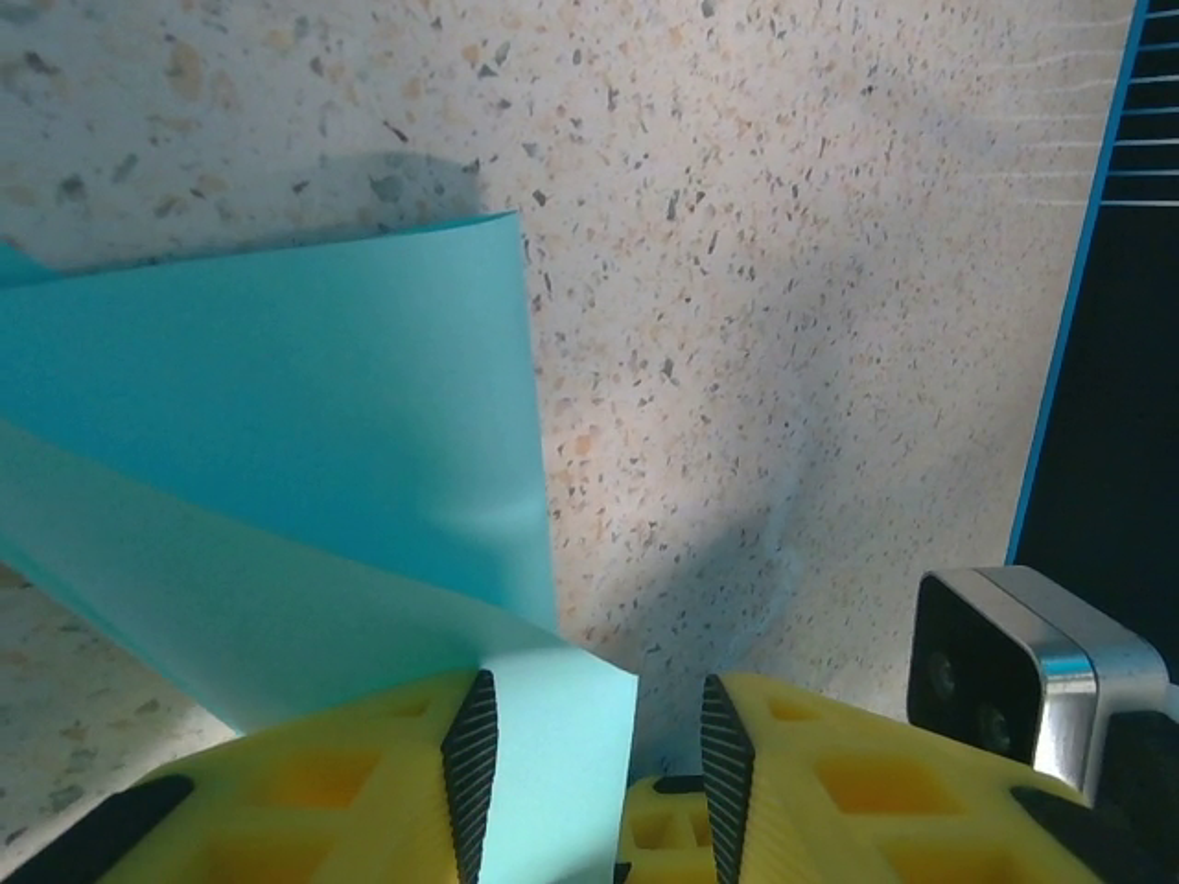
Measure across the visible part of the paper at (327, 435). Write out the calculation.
Real size ~ 6.6 cm
Endpoints: (79, 452), (538, 421)
Size in the image = sqrt((538 - 79)**2 + (452 - 421)**2) = 460 px
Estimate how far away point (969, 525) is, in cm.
38.1
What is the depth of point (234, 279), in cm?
8.0
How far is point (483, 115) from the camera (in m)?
0.103
